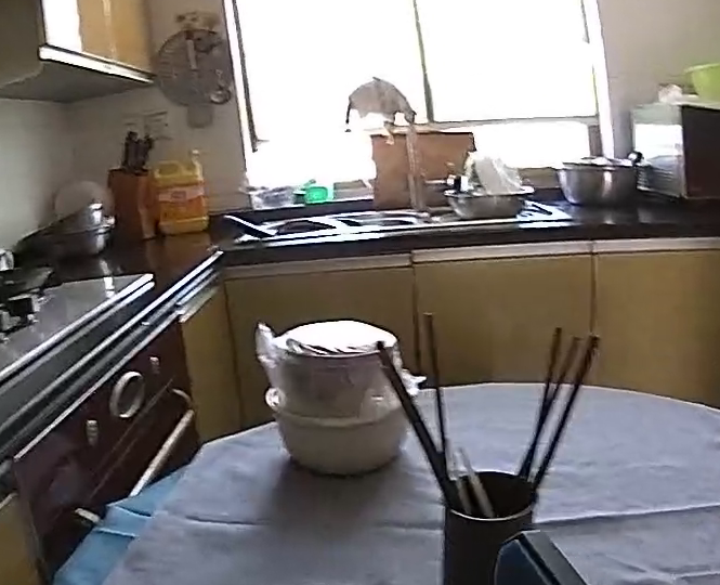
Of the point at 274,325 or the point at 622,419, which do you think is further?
the point at 274,325

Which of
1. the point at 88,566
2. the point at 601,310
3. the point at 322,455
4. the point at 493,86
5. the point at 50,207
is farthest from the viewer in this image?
the point at 493,86

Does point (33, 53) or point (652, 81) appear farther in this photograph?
point (652, 81)

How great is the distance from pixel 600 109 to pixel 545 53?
0.245 meters

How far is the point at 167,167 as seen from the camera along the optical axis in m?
1.903

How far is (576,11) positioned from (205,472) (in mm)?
1862

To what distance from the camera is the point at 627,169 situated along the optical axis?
69.76 inches

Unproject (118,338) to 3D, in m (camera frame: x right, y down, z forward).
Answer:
(-0.317, 0.059, 0.836)

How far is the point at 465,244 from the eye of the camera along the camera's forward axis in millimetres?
1464

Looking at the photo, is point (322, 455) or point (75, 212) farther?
point (75, 212)

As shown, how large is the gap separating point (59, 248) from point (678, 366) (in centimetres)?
157.8

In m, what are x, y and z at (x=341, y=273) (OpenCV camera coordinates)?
(-0.040, -0.042, 1.474)

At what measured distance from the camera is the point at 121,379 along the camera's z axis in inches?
32.65

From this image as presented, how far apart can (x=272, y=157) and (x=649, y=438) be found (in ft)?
5.057

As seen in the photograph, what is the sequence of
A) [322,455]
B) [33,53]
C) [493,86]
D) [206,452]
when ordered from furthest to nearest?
[493,86], [33,53], [206,452], [322,455]

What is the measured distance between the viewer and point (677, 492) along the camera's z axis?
2.164 ft

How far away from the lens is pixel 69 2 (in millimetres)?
1297

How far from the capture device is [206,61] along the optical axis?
1907mm

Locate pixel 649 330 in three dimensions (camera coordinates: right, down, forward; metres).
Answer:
(0.699, 0.077, 1.490)

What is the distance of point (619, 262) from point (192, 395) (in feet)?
3.254

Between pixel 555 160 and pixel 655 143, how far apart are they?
37.2 centimetres

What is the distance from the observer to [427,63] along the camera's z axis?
1991mm

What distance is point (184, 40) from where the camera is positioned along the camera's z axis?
1.887 m
